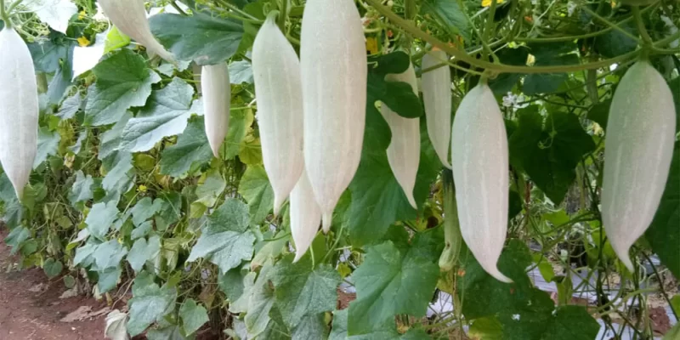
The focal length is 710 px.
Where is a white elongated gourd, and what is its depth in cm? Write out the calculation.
Position in the image: (636, 155)
Endpoints: (626, 266), (648, 62)
Apparent size = sqrt((648 - 626)**2 + (266 - 62)**2) = 205 px
True size ~ 25.4 cm
Distance from the camera = focal length * true size / apparent size = 710 * 25.4 / 205 = 88.0 cm
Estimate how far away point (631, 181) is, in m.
0.870
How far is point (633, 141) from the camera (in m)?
0.873
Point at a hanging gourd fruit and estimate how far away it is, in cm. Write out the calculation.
Position in the image: (278, 109)
Endpoints: (271, 15), (278, 212)
Apparent size = sqrt((278 - 271)**2 + (212 - 15)**2) = 197 px
True size ~ 23.6 cm
Distance from the camera = focal length * true size / apparent size = 710 * 23.6 / 197 = 85.1 cm
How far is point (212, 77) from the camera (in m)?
1.085
